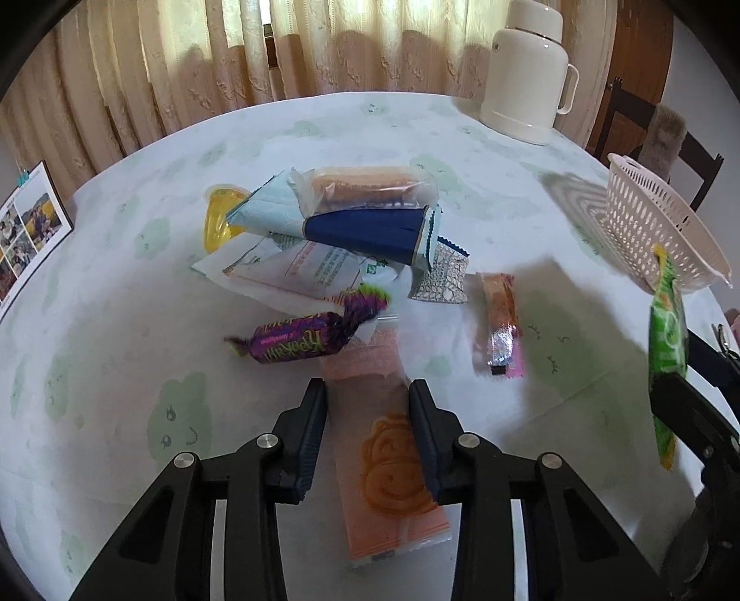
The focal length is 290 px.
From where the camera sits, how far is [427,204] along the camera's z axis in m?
0.147

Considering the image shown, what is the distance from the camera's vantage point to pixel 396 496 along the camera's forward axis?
3.57 inches

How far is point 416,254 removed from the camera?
0.134 metres

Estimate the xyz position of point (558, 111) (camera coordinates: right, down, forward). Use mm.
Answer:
(314, -333, 298)

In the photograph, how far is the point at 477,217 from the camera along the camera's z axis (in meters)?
0.203

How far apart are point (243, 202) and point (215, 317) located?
0.072 m

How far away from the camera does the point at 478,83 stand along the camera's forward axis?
716 millimetres

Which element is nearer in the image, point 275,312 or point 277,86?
point 275,312

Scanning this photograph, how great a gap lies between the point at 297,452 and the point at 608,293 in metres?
0.233

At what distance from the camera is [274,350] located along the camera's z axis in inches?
4.92

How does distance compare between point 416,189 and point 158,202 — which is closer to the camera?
point 416,189

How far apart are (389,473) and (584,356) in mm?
134

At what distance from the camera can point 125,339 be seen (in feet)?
0.467

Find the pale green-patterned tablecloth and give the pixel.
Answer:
(115, 323)

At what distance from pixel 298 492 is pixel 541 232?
0.781 feet

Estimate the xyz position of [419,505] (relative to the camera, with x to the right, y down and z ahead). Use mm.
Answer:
(19, 72, 88)

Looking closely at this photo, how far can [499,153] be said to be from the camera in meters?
0.281

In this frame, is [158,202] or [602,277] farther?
[158,202]
